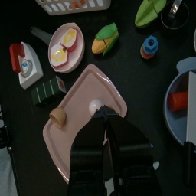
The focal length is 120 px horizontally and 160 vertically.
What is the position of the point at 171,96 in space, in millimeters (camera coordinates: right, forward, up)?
(153, 249, 3)

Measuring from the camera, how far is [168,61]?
11.49 inches

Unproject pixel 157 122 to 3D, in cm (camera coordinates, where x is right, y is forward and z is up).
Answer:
(13.7, 27.6, -4.1)

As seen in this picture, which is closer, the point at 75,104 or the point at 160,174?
the point at 160,174

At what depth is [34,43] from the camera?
0.448 m

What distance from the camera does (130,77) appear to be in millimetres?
313

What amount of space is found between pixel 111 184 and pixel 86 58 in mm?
265

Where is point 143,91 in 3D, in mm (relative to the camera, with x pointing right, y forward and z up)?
(113, 297, 13)

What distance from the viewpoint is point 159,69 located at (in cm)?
29.4

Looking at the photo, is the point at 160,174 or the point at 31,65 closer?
the point at 160,174

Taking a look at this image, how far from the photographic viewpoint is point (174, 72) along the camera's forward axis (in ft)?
0.929

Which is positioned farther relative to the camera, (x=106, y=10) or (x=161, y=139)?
(x=106, y=10)

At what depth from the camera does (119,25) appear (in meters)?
0.350

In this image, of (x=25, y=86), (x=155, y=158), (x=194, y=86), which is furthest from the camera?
(x=25, y=86)

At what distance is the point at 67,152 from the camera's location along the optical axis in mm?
330

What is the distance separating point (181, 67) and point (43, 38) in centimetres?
39.5

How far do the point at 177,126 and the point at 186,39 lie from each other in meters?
0.163

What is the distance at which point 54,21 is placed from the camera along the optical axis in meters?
0.434

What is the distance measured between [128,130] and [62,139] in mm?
290

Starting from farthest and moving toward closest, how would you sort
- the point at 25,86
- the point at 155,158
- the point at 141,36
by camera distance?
the point at 25,86, the point at 141,36, the point at 155,158

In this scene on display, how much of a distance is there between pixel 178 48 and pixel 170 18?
0.058 metres

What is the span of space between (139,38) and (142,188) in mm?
317

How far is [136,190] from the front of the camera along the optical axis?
0.210ft
